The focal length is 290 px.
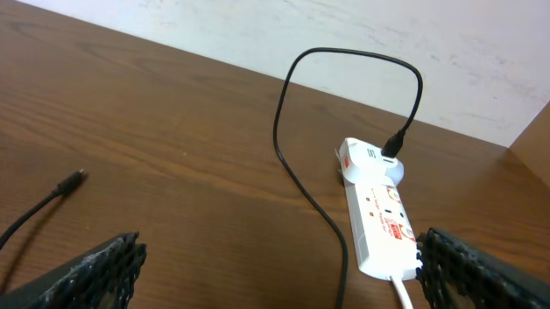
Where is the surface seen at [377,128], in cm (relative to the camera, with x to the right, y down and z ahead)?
(18.8, -4.8, 52.3)

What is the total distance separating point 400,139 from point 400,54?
305 millimetres

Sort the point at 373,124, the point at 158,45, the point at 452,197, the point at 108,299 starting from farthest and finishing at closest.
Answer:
the point at 158,45 → the point at 373,124 → the point at 452,197 → the point at 108,299

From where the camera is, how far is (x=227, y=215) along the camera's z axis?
279mm

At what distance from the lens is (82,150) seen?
29.6 centimetres

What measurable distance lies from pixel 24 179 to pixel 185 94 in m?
0.239

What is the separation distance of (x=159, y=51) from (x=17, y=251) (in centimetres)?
43.3

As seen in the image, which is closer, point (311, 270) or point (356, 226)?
point (311, 270)

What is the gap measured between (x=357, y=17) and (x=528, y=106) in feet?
1.356

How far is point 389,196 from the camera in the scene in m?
0.324

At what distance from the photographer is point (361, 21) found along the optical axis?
520 millimetres

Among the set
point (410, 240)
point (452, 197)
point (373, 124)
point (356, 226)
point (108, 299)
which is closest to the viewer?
point (108, 299)

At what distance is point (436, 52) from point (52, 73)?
0.645m

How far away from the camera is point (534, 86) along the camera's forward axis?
1.854 ft

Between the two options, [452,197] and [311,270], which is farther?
[452,197]

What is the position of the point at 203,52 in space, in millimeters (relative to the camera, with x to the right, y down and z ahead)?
(-145, -206, 574)

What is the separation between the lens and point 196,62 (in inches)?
21.50

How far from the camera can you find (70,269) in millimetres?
71

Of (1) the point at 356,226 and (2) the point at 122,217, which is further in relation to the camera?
(1) the point at 356,226

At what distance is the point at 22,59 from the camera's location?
1.309 ft

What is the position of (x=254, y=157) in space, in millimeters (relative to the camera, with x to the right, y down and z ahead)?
(-26, 3, 363)

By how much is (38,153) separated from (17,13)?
41.9cm

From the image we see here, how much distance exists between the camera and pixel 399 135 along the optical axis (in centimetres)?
32.1
